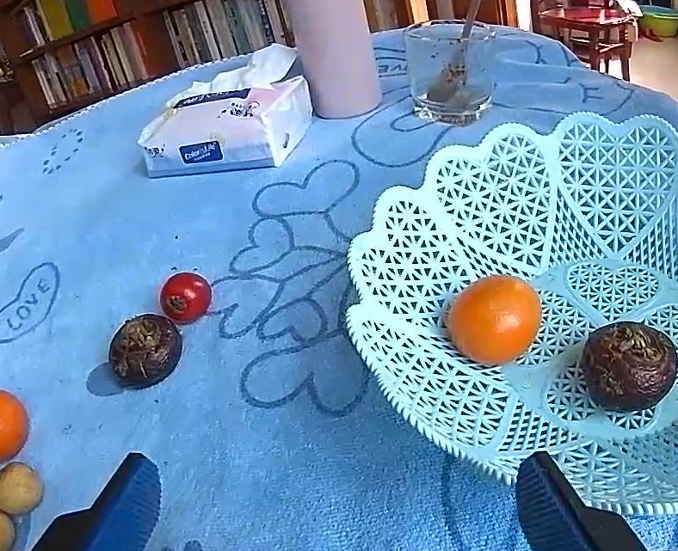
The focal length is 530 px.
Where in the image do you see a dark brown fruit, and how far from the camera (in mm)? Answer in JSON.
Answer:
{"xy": [629, 366], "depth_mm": 171}

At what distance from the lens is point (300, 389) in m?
0.231

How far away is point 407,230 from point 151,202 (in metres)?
0.240

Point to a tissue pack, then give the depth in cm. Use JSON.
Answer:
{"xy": [224, 125], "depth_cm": 38.6}

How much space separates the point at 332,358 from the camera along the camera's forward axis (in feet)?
0.793

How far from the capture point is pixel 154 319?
26.1cm

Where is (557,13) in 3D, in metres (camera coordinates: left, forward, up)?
(-1.170, 2.432, 1.435)

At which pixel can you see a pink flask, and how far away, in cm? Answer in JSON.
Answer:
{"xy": [327, 29], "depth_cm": 40.6}

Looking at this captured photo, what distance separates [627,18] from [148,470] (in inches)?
127.59

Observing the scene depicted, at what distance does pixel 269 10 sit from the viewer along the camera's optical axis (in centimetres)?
131.3

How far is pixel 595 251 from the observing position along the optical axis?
0.817ft

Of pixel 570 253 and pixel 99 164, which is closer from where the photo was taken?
pixel 570 253

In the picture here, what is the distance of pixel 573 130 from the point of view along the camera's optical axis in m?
0.255

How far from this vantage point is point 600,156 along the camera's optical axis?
253 mm

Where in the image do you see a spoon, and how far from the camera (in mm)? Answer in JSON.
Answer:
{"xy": [450, 70], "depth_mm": 381}

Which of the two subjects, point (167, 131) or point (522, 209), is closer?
point (522, 209)

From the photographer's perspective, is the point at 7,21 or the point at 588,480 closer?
the point at 588,480

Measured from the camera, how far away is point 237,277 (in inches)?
11.96

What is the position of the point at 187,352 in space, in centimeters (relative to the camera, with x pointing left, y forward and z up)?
(7.8, 26.5, -3.9)

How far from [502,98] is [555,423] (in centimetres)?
32.2
